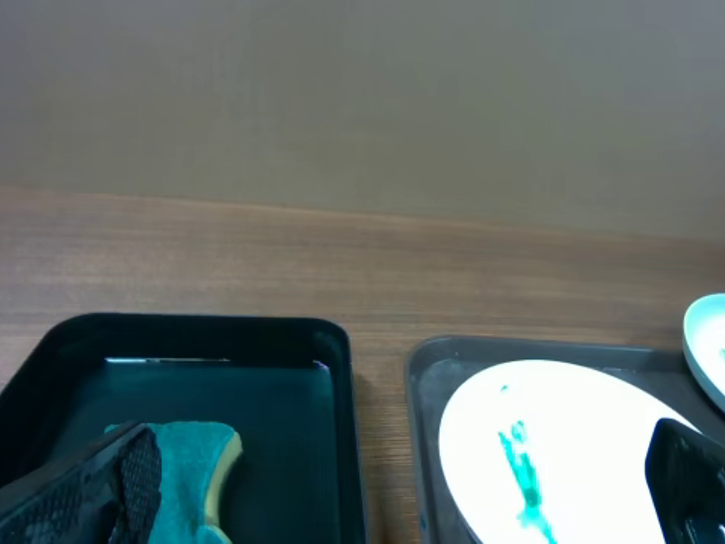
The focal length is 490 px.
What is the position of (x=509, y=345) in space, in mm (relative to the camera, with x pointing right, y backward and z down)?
(119, -386, 59)

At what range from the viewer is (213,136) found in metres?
0.565

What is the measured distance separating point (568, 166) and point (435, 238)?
19.7cm

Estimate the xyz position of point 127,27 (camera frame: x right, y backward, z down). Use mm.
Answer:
(-232, -506, -243)

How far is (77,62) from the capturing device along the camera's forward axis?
0.522 m

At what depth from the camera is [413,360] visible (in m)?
0.367

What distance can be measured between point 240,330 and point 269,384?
4.2 cm

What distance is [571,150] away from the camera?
587 millimetres

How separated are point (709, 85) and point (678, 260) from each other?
0.705ft

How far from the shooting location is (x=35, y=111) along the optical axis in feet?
1.790

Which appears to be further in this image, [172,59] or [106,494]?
[172,59]

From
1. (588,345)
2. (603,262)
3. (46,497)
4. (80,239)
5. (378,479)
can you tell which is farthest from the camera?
(603,262)

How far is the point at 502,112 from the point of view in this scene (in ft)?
1.836

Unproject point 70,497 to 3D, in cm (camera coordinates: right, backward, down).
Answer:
(-4.2, -7.5, 3.3)

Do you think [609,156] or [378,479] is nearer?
[378,479]

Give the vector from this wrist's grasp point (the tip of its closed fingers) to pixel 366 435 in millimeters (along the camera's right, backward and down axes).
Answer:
(-4, -219, 71)

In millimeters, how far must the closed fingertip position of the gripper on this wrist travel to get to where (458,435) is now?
222

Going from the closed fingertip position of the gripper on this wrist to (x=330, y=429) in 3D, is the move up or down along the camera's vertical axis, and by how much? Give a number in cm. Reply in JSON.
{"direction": "down", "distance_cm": 6.6}

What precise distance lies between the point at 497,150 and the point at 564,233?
149 mm

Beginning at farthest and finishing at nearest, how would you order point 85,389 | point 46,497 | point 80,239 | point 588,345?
point 80,239 > point 588,345 > point 85,389 > point 46,497

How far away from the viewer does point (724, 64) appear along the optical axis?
537 millimetres

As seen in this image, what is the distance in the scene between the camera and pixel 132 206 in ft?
1.874

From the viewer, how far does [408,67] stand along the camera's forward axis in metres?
0.531

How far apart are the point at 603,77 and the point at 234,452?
54.5 cm

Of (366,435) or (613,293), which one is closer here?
(366,435)

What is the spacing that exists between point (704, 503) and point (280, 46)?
540mm

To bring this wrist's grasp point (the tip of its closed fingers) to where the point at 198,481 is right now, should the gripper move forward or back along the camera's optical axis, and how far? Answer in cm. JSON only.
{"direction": "forward", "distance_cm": 14.8}
